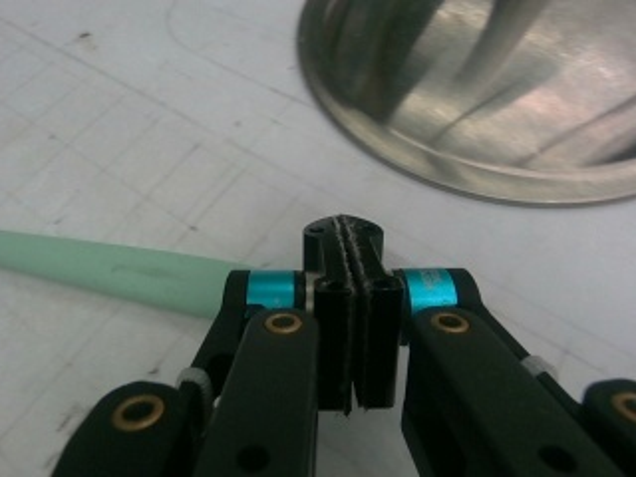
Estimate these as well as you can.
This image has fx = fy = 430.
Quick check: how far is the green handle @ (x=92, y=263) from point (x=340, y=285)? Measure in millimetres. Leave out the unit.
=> 82
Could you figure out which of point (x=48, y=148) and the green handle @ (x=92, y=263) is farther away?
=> point (x=48, y=148)
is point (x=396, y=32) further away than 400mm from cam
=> No
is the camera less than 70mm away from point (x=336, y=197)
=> No
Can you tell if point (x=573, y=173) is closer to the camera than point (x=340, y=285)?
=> No
